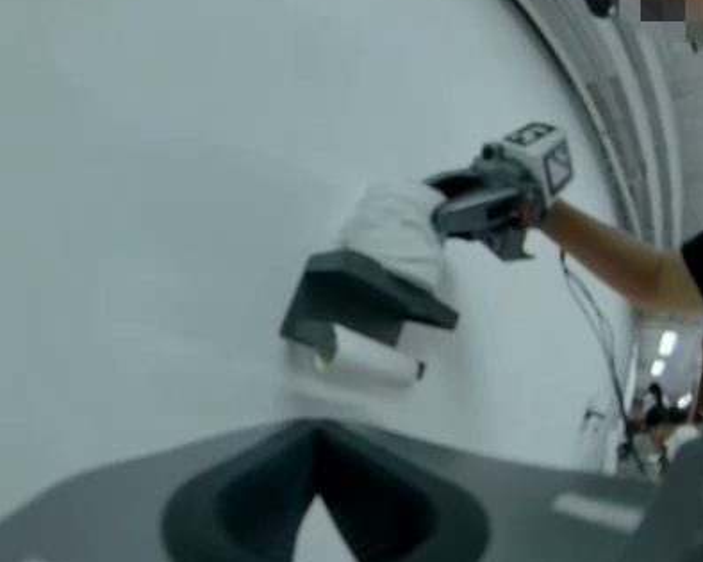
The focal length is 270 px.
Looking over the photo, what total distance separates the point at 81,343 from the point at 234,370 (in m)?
0.158

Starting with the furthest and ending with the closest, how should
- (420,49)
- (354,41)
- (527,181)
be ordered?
(420,49) > (354,41) > (527,181)

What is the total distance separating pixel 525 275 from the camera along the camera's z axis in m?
0.603

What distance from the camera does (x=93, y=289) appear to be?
185 mm

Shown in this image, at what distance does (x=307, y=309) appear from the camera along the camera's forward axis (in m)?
0.299

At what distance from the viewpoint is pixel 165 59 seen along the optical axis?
0.213 metres

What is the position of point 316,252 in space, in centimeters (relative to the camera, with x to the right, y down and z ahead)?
(-4.0, -3.4, 31.1)

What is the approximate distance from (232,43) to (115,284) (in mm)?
321

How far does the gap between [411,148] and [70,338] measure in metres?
0.501

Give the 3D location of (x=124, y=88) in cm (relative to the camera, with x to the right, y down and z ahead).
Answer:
(-23.6, -21.2, 19.1)

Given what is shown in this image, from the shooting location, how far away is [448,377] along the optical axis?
1.462 ft

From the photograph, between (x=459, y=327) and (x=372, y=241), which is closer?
(x=372, y=241)

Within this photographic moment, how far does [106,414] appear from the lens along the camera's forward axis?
18.4 cm

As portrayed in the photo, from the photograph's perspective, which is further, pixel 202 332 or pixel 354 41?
pixel 354 41

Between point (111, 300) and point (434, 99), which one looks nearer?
point (111, 300)

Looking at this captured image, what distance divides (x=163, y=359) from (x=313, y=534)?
34.0 cm

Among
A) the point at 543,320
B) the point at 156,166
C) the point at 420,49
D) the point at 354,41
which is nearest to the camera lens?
the point at 156,166

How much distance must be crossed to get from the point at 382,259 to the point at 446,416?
14.22 inches

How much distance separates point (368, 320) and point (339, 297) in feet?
0.176

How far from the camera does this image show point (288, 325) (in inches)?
11.27

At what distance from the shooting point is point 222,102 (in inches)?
9.89

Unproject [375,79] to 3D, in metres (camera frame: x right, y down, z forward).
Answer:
(0.045, -0.317, 0.371)

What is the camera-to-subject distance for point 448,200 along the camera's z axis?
27.1cm
